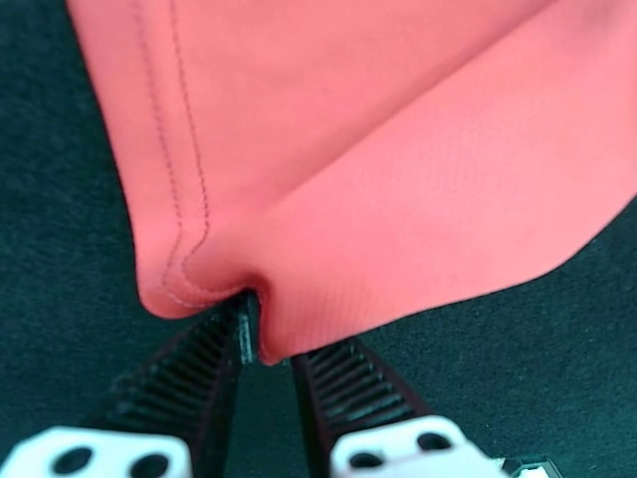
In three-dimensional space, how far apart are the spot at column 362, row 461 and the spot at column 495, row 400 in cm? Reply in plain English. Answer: Approximately 15cm.
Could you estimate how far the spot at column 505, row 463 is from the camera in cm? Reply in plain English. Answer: That's 22cm.
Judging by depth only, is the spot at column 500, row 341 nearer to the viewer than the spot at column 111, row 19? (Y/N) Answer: N.
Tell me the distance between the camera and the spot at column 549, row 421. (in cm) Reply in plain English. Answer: It's roughly 21cm from the lens.
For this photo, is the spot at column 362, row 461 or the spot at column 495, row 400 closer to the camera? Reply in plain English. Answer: The spot at column 362, row 461 is closer.
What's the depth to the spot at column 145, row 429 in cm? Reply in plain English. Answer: I'd say 8cm.
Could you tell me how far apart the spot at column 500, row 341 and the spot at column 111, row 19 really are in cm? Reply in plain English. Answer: ~17cm
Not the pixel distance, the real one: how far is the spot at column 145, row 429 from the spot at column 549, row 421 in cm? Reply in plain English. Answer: My estimate is 20cm.
